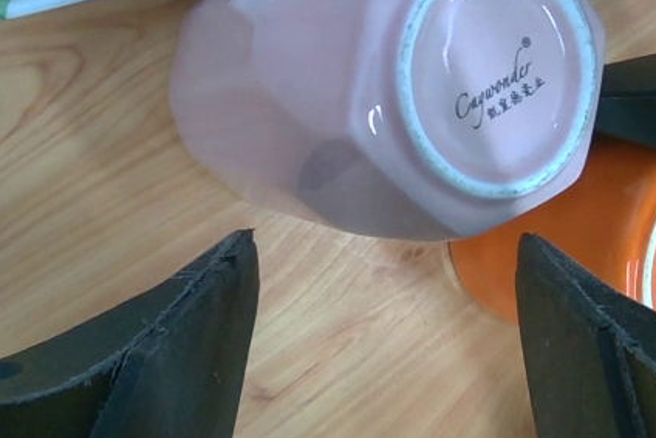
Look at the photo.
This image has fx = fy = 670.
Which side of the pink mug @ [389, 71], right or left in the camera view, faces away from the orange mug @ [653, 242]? left
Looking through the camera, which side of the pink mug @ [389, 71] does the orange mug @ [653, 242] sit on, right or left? right
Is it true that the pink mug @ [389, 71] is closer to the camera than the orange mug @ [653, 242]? yes
